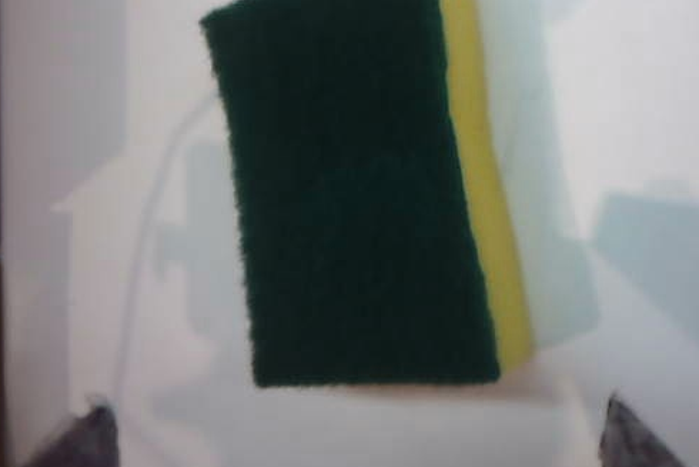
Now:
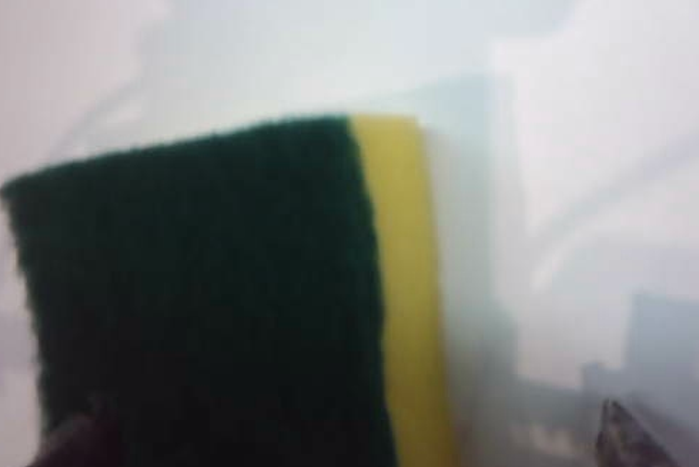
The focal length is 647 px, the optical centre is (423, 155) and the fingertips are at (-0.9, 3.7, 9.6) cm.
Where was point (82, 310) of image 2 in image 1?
[257, 96]
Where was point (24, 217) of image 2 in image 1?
[216, 38]
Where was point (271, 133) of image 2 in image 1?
out of view
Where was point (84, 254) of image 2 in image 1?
[258, 56]
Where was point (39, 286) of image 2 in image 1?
[226, 83]
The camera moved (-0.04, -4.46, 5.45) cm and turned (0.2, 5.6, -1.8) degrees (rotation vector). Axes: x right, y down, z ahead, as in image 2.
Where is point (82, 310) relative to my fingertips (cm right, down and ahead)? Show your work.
In image 1: (257, 96)
Lens distortion: small
With the camera's turn undone = (257, 96) rotated by (-0.2, -5.6, 1.8) degrees = (190, 90)
Parallax in y = 90 - 310 = -220 px
Pixels from centre = 90 - 155 = -65 px
Depth = (focal length * move down - pixels from centre * move ahead) / parallax = (647 * (-4.46) - (-65) * 5.45) / (-220) = (-2885.62 - (-354.25)) / (-220) = -2531.37 / (-220) = 11.5 cm
Right of the camera = (x - centre x) * depth / focal length = (82 - 423) * 11.5 / 647 = -6.1 cm
Down from the camera = (y - centre y) * depth / focal length = (310 - 155) * 11.5 / 647 = 2.8 cm
From the fingertips = (right, down, depth) - fingertips = (-6.1, 2.8, 11.5) - (-0.9, 3.7, 9.6) = (-5.2, -0.9, 1.9) cm
Would the fingertips close on that exact spot? no
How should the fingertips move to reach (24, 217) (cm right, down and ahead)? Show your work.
In image 1: (216, 38)
Lens distortion: small
With the camera's turn undone = (216, 38) rotated by (-0.2, -5.6, 1.8) degrees = (148, 28)
Parallax in y = 28 - 217 = -189 px
Pixels from centre = 28 - 155 = -127 px
Depth = (focal length * move down - pixels from centre * move ahead) / parallax = (647 * (-4.46) - (-127) * 5.45) / (-189) = (-2885.62 - (-692.15)) / (-189) = -2193.47 / (-189) = 11.6 cm
Right of the camera = (x - centre x) * depth / focal length = (24 - 423) * 11.6 / 647 = -7.2 cm
Down from the camera = (y - centre y) * depth / focal length = (217 - 155) * 11.6 / 647 = 1.1 cm
From the fingertips = (right, down, depth) - fingertips = (-7.2, 1.1, 11.6) - (-0.9, 3.7, 9.6) = (-6.3, -2.6, 2.0) cm
Would the fingertips close on that exact spot? no
